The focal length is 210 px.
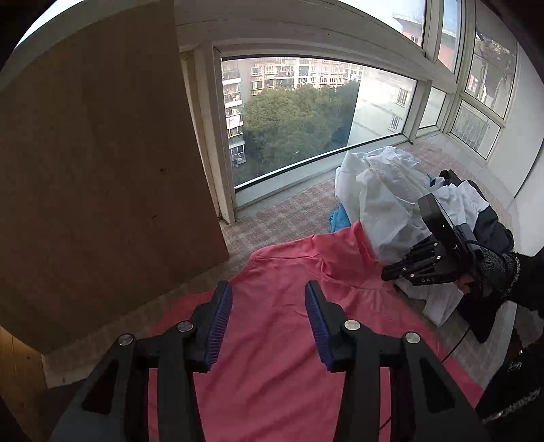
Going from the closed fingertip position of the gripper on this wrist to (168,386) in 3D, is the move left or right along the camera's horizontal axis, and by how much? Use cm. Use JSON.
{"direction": "left", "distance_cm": 3.2}

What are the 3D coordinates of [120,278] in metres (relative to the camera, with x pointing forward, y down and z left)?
(0.264, 0.077, 0.236)

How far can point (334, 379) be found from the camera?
24.8cm

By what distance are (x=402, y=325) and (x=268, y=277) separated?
26.5 cm

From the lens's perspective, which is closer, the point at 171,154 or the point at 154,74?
the point at 154,74

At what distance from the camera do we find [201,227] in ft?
1.020

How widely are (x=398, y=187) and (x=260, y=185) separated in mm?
311

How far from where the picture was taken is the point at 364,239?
0.362m

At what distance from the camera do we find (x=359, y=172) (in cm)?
39.0

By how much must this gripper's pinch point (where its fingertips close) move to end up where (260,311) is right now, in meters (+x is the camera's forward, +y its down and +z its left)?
(0.189, 0.096, 0.014)

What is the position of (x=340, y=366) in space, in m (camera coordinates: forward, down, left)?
(0.064, 0.052, -0.027)

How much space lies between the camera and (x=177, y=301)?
0.327m

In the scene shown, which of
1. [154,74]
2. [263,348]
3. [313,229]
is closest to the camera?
[154,74]

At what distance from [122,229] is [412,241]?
1.547 feet

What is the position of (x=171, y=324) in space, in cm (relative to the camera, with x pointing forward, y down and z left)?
(29.9, 15.9, 16.5)

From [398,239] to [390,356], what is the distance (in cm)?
32.7

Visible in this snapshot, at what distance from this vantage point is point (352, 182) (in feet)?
1.303

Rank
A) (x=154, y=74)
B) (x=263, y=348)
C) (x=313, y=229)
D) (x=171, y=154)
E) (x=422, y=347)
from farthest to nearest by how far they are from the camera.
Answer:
(x=313, y=229), (x=263, y=348), (x=171, y=154), (x=154, y=74), (x=422, y=347)

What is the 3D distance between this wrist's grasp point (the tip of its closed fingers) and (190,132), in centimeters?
19.6

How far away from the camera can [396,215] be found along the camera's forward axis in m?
0.335

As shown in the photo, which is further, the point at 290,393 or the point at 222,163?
the point at 222,163

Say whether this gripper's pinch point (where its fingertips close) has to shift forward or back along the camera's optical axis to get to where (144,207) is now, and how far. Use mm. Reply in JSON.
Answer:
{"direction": "forward", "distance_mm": 103}

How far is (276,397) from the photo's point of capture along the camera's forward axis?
232 millimetres

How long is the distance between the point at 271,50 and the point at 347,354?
37.7 cm

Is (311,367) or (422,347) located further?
(311,367)

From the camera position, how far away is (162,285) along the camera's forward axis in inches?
12.71

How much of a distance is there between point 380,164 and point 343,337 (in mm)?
395
